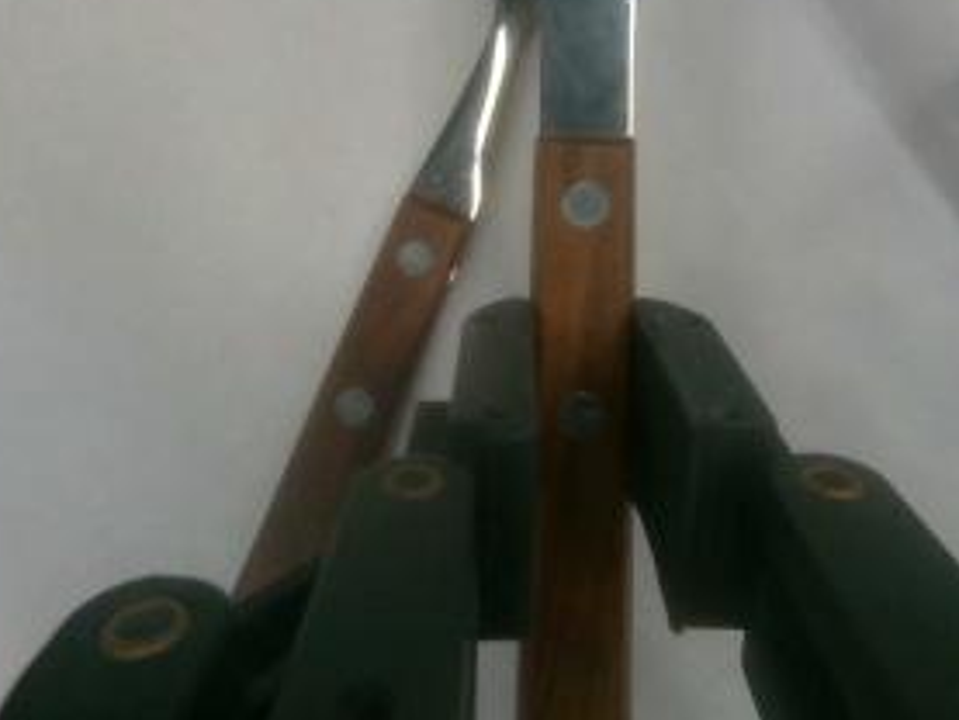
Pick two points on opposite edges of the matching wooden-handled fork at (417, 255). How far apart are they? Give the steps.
Real span ≈ 1.4 cm
Edge pixels: (383, 242), (457, 271)
Apparent span = √((457 − 383)² + (271 − 242)²) = 79 px
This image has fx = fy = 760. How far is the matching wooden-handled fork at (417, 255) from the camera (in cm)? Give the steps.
Depth = focal length × real span / apparent span = 760 × 1.4 / 79 = 13.5 cm
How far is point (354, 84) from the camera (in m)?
0.142
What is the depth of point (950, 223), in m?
0.143
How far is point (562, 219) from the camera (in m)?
0.083
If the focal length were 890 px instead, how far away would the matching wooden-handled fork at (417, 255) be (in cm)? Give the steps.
Depth = focal length × real span / apparent span = 890 × 1.4 / 79 = 15.8 cm
